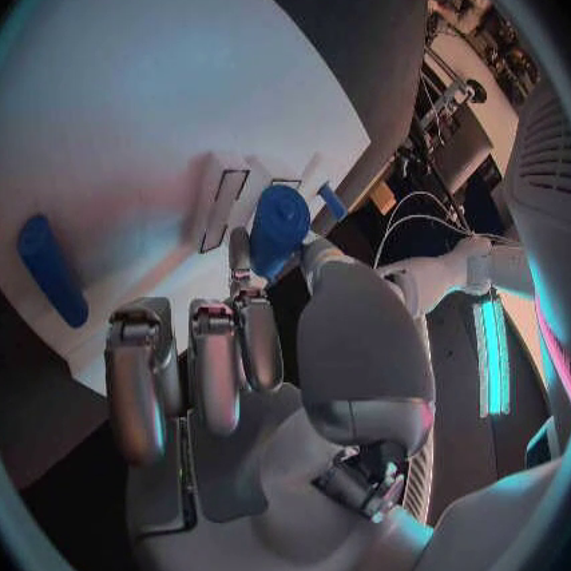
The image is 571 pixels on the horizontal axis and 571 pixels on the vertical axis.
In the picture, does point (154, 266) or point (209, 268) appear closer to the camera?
point (154, 266)

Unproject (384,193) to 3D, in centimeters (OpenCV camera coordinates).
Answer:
(107.6, -79.4, 169.4)

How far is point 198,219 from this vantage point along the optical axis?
4.11 inches

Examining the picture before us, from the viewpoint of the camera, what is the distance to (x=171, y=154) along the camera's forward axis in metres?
0.063

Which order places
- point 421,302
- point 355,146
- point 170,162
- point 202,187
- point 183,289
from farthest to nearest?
point 421,302, point 355,146, point 183,289, point 202,187, point 170,162

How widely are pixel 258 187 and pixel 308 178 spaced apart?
0.096 meters

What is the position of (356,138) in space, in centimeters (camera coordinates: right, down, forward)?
(9.7, -15.8, 20.3)

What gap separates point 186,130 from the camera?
0.198 ft

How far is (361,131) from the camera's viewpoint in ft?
0.651

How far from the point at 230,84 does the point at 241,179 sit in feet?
0.139

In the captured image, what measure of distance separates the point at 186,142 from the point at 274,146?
2.60 inches

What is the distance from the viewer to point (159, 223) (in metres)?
0.085

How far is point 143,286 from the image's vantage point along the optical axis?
0.107 metres

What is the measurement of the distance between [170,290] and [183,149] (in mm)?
107

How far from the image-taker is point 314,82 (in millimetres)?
89

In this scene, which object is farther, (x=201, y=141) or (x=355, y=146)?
(x=355, y=146)

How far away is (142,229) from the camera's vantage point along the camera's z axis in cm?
7.6
